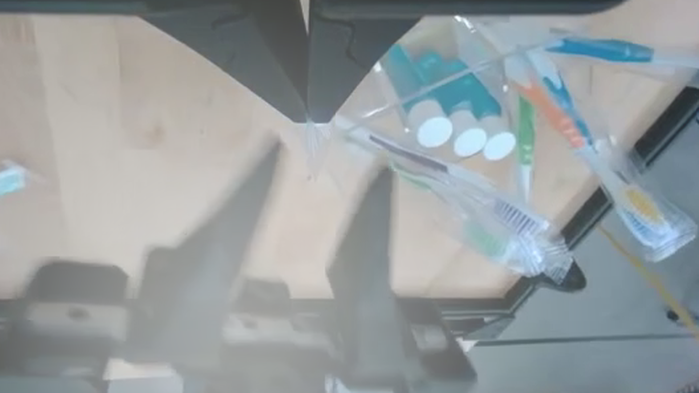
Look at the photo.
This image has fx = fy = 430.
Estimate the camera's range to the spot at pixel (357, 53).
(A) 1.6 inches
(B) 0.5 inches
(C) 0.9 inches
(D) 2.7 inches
D

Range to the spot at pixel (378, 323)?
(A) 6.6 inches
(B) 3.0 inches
A

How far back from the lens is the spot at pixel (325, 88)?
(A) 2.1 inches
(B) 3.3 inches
B

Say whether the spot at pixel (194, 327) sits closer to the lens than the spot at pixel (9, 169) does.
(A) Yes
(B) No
A

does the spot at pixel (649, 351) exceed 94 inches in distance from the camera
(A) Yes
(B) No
A

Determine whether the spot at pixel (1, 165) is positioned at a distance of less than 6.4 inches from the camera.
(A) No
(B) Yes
A

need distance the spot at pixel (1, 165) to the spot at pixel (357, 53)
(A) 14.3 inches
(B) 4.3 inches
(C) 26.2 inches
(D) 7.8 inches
A

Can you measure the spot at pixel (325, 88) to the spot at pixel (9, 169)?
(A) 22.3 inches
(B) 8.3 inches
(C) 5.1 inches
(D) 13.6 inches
D

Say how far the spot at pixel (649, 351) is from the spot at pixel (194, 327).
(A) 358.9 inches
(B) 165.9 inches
B

